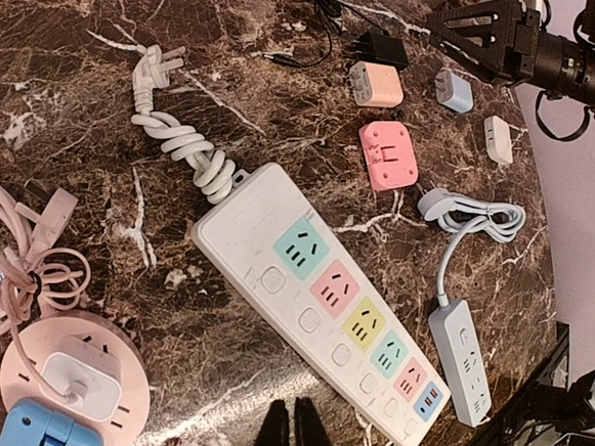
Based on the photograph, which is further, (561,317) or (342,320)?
(561,317)

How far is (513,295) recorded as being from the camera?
0.444 meters

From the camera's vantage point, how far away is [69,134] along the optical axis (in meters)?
0.204

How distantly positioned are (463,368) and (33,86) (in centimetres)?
47.6

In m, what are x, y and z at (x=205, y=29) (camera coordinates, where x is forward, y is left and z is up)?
(0.260, 0.077, 0.165)

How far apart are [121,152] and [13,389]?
175 millimetres

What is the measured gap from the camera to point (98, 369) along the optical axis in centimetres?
14.4

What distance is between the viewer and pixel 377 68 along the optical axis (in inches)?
12.22

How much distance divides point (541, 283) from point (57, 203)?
2.153ft

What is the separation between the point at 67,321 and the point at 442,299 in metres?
0.331

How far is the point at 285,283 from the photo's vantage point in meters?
0.240

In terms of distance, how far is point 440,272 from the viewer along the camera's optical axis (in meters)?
0.333

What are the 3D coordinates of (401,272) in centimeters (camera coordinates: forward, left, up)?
(33.4, -10.3, -4.9)

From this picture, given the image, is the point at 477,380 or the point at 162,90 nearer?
the point at 162,90

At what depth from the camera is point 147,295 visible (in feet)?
0.731

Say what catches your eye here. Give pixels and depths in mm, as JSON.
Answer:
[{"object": "long white power strip", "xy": [324, 302], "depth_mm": 253}, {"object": "white charger", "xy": [78, 376], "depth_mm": 137}]

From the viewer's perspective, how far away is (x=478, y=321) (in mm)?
394

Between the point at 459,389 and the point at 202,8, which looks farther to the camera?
the point at 459,389
